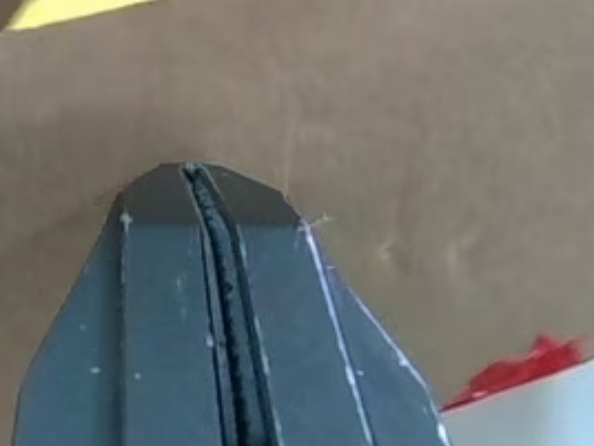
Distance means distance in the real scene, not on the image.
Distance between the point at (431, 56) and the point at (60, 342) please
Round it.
Estimated: 6 centimeters.
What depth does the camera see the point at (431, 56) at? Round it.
11 centimeters, roughly.
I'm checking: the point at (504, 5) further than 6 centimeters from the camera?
Yep
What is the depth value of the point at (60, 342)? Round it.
Maybe 7 centimeters.
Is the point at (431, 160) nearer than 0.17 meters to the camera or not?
Yep
